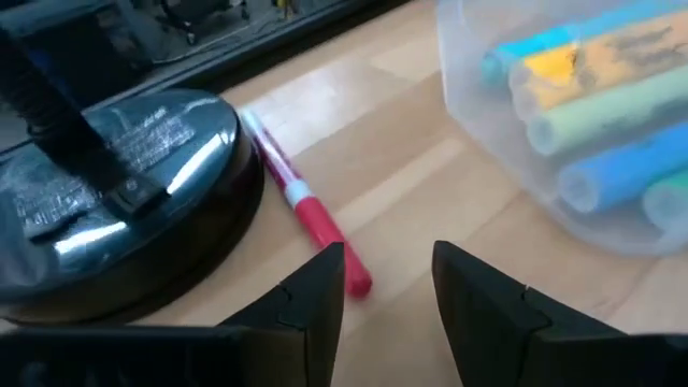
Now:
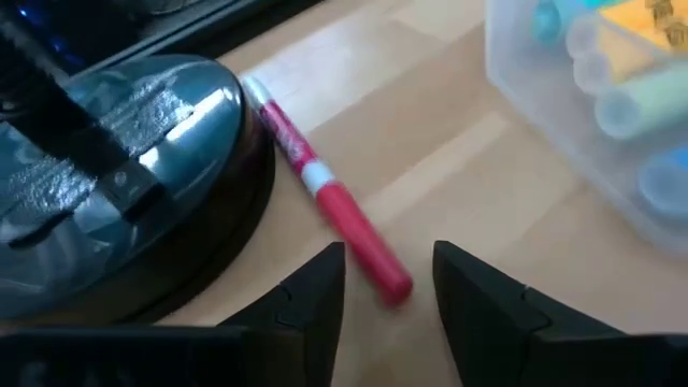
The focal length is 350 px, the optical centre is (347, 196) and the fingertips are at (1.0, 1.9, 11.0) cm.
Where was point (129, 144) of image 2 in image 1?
[138, 160]
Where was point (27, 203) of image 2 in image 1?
[46, 208]
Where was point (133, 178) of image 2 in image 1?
[143, 184]
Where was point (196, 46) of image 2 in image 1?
[200, 84]
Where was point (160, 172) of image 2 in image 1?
[165, 182]
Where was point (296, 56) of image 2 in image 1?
[287, 93]
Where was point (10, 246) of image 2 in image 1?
[31, 241]
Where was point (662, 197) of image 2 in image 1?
[579, 200]
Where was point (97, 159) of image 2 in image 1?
[107, 174]
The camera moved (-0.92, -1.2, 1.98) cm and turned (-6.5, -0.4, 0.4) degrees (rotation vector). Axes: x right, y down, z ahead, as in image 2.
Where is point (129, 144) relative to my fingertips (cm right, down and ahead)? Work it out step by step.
In image 1: (138, 160)
Lens distortion: small
With the camera's turn undone = (138, 160) rotated by (6.5, 0.4, -0.4) degrees = (137, 121)
Parallax in y = 121 - 144 = -23 px
Pixels from centre = 121 - 196 = -75 px
Depth = (focal length * move down - pixels from centre * move ahead) / parallax = (350 * (-1.2) - (-75) * 1.98) / (-23) = (-420 - (-148.5)) / (-23) = -271.5 / (-23) = 11.8 cm
Right of the camera = (x - centre x) * depth / focal length = (129 - 347) * 11.8 / 350 = -7.3 cm
Down from the camera = (y - centre y) * depth / focal length = (144 - 196) * 11.8 / 350 = -1.8 cm
Offset = (right, down, depth) - fingertips = (-7.3, -1.8, 11.8) - (1.0, 1.9, 11.0) = (-8.3, -3.7, 0.8) cm
Between the fingers? no
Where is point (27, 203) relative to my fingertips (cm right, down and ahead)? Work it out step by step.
In image 1: (46, 208)
Lens distortion: small
With the camera's turn undone = (46, 208) rotated by (6.5, 0.4, -0.4) degrees = (50, 170)
Parallax in y = 170 - 203 = -33 px
Pixels from centre = 170 - 196 = -26 px
Depth = (focal length * move down - pixels from centre * move ahead) / parallax = (350 * (-1.2) - (-26) * 1.98) / (-33) = (-420 - (-51.48)) / (-33) = -368.52 / (-33) = 11.2 cm
Right of the camera ≈ -10.4 cm
Down from the camera ≈ 0.2 cm
Offset = (right, down, depth) - fingertips = (-10.4, 0.2, 11.2) - (1.0, 1.9, 11.0) = (-11.4, -1.7, 0.2) cm
Between the fingers? no
